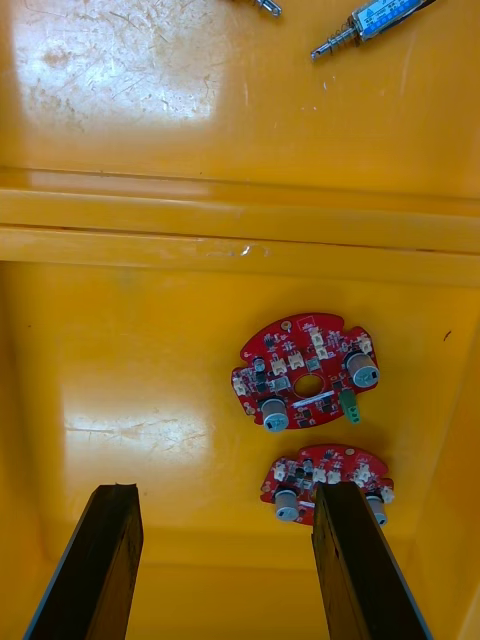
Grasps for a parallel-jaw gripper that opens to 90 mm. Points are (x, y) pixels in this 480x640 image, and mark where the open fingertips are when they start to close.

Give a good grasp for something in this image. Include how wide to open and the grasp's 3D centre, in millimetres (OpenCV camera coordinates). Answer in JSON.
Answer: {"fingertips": [[311, 303], [342, 422]], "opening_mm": 90, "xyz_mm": [63, 36, 252]}

